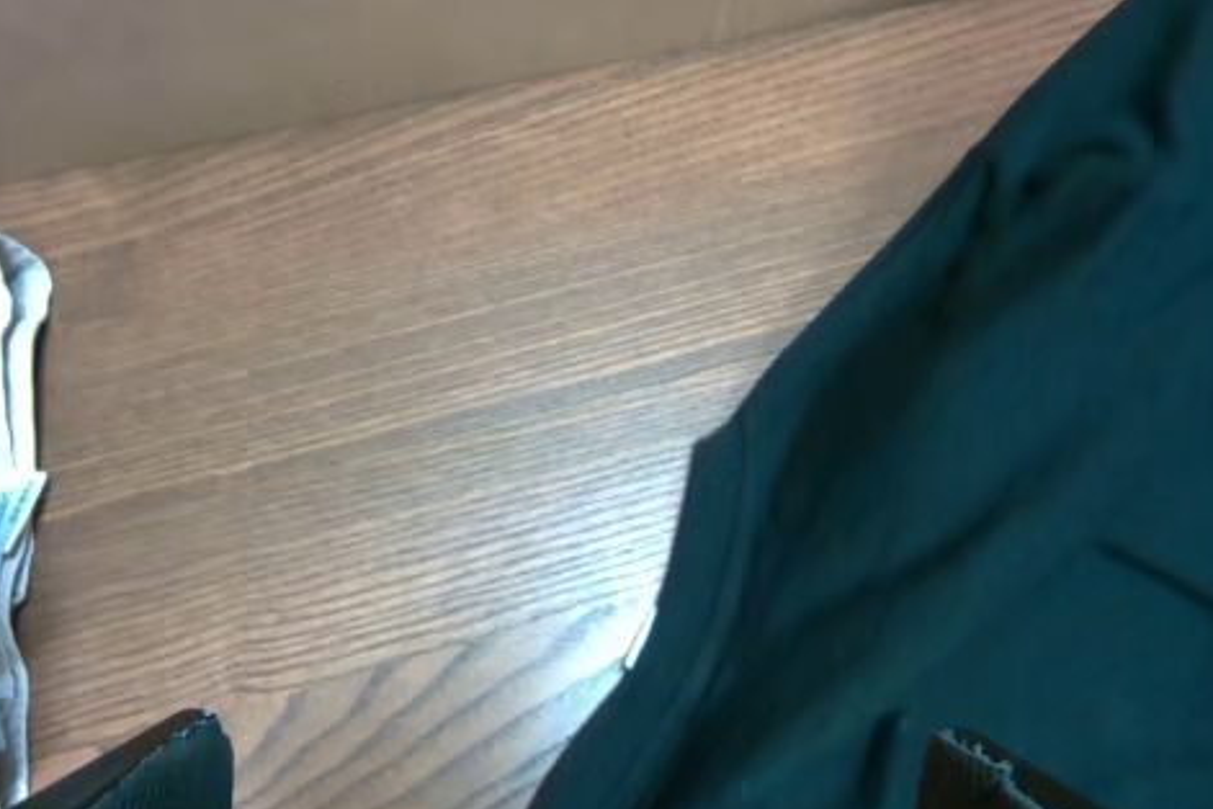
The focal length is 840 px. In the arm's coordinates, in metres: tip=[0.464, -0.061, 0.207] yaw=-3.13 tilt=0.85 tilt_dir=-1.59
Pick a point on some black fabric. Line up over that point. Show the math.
Black fabric: pixel (1036, 539)
Spot straight below the gripper: (551, 791)
Error right in the picture ≈ 0.186 m
Error up in the picture ≈ 0.093 m
Picture right, in the arm's axes = (cos(yaw), sin(yaw)) = (cos(-3.13), sin(-3.13)) = (-1.000, -0.012)
Picture up, in the arm's axes = (-sin(yaw), cos(yaw)) = (0.012, -1.000)
Move = error right · picture right + error up · picture up = 0.186 · (-1.000, -0.012) + 0.093 · (0.012, -1.000) = (-0.185, -0.095) m
Goal = tip + move = (0.464, -0.061) + (-0.185, -0.095) = (0.279, -0.156) m
Length of the move = √((-0.185)² + (-0.095)²) = 0.208 m
Lined up to begin with (within 0.02 m)? 0.208 ≥ 0.02, so no
